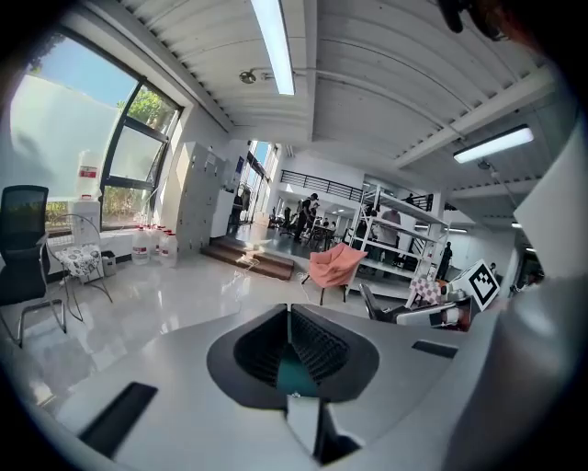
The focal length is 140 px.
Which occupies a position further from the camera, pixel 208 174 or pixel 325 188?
pixel 325 188

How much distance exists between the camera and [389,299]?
2.290m

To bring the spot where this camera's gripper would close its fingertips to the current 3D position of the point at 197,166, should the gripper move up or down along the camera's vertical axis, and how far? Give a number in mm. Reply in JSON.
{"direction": "up", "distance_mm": 1110}

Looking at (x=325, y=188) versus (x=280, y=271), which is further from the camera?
(x=325, y=188)

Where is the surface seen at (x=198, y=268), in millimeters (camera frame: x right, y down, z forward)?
(-1416, 496, 1876)

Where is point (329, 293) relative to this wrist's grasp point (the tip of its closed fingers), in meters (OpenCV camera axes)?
(0.633, 0.919, 2.069)

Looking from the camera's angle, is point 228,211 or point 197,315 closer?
point 197,315

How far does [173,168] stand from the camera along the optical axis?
5.294ft

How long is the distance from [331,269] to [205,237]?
2350 mm

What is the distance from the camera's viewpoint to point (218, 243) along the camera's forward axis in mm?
2673

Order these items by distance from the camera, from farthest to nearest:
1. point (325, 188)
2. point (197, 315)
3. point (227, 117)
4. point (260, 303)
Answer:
point (325, 188) → point (227, 117) → point (260, 303) → point (197, 315)

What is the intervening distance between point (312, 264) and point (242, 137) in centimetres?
310.0

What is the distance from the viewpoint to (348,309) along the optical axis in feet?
5.999

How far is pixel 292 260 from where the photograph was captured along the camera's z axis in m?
2.845

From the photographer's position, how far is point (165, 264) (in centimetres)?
155.5

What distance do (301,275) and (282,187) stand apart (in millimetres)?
3194

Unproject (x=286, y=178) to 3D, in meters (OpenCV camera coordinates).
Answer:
(-0.170, -1.977, 4.591)

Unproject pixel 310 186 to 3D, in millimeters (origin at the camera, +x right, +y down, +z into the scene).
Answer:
(676, -1691, 4532)

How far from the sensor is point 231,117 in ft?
7.452

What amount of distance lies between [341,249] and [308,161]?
3577mm

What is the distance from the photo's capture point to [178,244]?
1804 millimetres

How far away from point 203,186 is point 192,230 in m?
0.767

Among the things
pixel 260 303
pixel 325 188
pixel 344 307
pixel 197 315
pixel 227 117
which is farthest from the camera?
pixel 325 188

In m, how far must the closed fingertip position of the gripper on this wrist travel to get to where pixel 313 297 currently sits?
2.078

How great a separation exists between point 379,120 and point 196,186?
3020mm

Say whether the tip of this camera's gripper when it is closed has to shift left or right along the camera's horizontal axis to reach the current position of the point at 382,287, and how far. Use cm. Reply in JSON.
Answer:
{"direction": "right", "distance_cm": 181.9}

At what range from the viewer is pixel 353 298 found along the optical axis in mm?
2159
